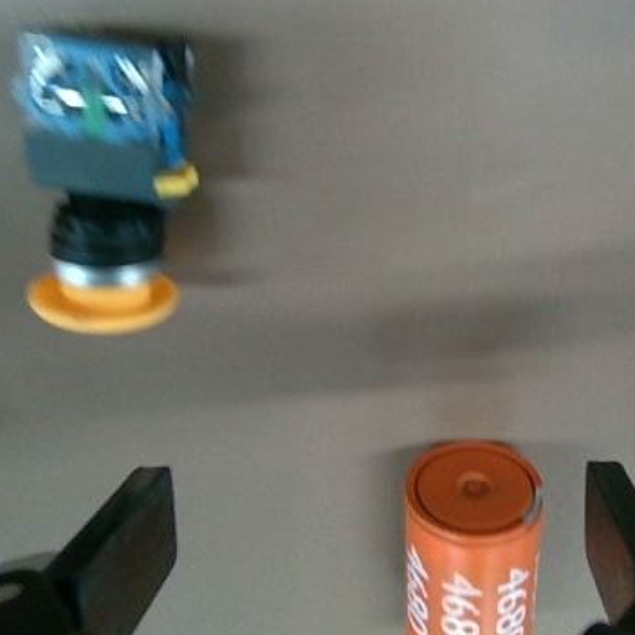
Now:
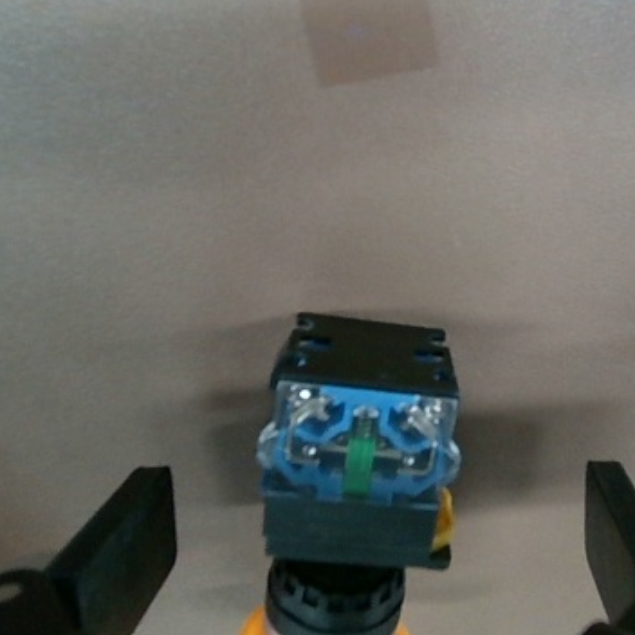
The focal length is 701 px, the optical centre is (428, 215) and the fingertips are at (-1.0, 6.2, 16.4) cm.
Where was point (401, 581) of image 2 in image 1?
[152, 228]
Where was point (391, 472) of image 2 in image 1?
[117, 117]
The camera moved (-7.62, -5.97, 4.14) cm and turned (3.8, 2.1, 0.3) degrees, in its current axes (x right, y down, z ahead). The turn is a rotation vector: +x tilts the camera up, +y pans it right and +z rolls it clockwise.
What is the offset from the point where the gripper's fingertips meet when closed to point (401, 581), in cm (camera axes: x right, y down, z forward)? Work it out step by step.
Same point in image 1: (152, 228)
Lens distortion: small
Without the rotation = (152, 228) rotated by (-3.8, -2.1, -0.3) degrees = (121, 277)
Parallax in y = 277 - 581 = -304 px
Pixels from centre = 277 - 215 = 62 px
Depth = (focal length * move down - pixels from centre * move ahead) / parallax = (701 * (-5.97) - 62 * 4.14) / (-304) = (-4184.97 - 256.68) / (-304) = -4441.65 / (-304) = 14.6 cm
Right of the camera = (x - centre x) * depth / focal length = (401 - 428) * 14.6 / 701 = -0.6 cm
Down from the camera = (y - centre y) * depth / focal length = (581 - 215) * 14.6 / 701 = 7.6 cm
Offset = (right, down, depth) - fingertips = (-0.6, 7.6, 14.6) - (-1.0, 6.2, 16.4) = (0.4, 1.4, -1.8) cm
Would the fingertips close on that exact spot? maybe
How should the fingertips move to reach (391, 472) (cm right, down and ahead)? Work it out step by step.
Same point in image 1: (117, 117)
Lens distortion: small
Without the rotation = (117, 117) rotated by (-3.8, -2.1, -0.3) degrees = (88, 164)
Parallax in y = 164 - 472 = -308 px
Pixels from centre = 164 - 215 = -51 px
Depth = (focal length * move down - pixels from centre * move ahead) / parallax = (701 * (-5.97) - (-51) * 4.14) / (-308) = (-4184.97 - (-211.14)) / (-308) = -3973.83 / (-308) = 12.9 cm
Right of the camera = (x - centre x) * depth / focal length = (391 - 428) * 12.9 / 701 = -0.7 cm
Down from the camera = (y - centre y) * depth / focal length = (472 - 215) * 12.9 / 701 = 4.7 cm
Offset = (right, down, depth) - fingertips = (-0.7, 4.7, 12.9) - (-1.0, 6.2, 16.4) = (0.3, -1.5, -3.5) cm
Would the fingertips close on that exact spot? maybe
